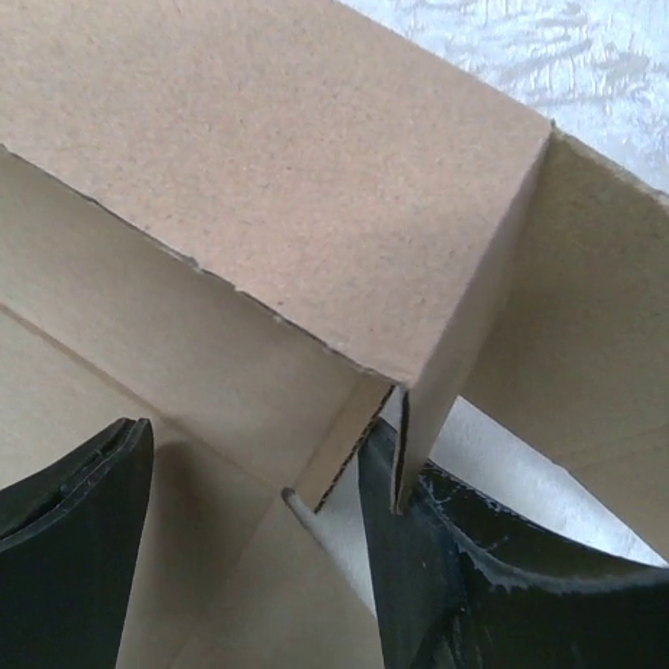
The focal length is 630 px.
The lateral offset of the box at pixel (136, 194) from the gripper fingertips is 1 cm to the left.
